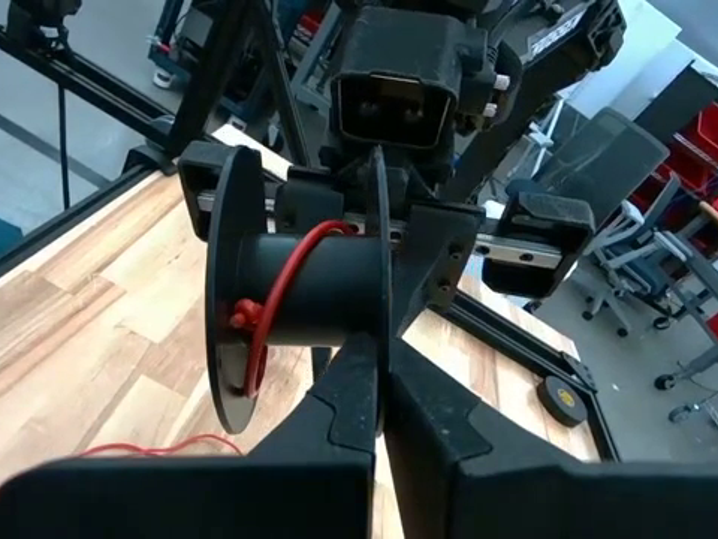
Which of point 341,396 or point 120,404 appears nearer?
point 341,396

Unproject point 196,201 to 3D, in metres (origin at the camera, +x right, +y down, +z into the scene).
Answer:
(-0.077, -0.032, 0.223)

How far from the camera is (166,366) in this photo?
41.2cm

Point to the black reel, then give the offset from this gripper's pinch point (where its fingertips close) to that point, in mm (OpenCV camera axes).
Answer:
(301,307), offset (-19, -10, 8)

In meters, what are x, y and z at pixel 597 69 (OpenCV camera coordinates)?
(0.248, -0.209, 0.517)

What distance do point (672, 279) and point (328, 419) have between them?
422.4 cm

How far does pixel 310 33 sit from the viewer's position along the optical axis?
8.313 ft

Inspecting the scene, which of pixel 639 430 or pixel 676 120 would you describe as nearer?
pixel 639 430

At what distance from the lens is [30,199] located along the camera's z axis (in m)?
1.46

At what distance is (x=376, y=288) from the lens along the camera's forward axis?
115 millimetres

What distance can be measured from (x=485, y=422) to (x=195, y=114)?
0.65 meters

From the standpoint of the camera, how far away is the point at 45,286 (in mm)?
400

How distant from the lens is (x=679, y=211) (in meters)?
3.71

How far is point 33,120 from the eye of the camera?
67.85 inches

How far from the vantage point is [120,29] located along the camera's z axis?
8.620 ft

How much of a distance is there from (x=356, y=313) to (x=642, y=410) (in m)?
3.20

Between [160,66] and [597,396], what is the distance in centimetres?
244.2

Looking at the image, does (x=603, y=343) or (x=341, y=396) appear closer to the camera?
(x=341, y=396)
